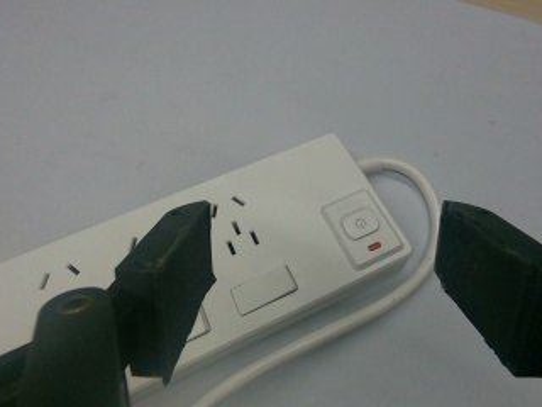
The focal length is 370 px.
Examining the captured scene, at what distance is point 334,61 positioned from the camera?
0.28m

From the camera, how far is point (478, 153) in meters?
0.23

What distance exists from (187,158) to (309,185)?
0.09 m

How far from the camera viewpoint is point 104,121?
263 mm

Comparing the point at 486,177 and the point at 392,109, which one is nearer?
the point at 486,177

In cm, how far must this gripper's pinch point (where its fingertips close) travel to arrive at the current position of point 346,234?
7.7

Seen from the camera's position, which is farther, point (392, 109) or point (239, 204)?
point (392, 109)

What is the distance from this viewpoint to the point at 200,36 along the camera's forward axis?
301 mm

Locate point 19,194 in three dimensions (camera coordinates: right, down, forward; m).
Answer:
(-0.157, -0.006, 0.238)

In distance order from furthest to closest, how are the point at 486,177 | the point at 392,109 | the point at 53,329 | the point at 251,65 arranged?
the point at 251,65 > the point at 392,109 > the point at 486,177 > the point at 53,329

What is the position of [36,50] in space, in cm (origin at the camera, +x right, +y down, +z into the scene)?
(-18.7, -12.3, 30.2)

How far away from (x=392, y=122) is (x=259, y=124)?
91 millimetres

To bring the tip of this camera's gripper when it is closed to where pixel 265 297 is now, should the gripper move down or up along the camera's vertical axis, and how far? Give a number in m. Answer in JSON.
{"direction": "down", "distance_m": 0.038}

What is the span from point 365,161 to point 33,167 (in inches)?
8.43

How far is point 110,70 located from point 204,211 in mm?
241

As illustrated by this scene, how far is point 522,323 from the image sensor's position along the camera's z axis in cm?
6.8

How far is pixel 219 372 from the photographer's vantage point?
18.3 cm

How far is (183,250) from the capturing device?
83 mm

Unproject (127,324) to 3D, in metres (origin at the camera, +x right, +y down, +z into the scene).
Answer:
(-0.027, 0.023, 0.072)

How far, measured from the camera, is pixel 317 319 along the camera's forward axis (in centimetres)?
19.1

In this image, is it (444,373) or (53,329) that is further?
(444,373)

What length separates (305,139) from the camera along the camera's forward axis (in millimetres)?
246

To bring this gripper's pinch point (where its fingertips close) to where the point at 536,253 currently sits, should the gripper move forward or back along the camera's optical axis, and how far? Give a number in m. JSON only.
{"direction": "back", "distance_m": 0.042}

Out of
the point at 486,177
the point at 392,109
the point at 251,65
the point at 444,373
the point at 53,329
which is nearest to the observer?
the point at 53,329

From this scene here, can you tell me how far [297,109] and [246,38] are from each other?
0.09 meters

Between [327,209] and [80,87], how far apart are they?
0.697 ft

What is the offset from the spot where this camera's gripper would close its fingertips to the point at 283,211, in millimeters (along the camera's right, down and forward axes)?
(-8, -2, 83)
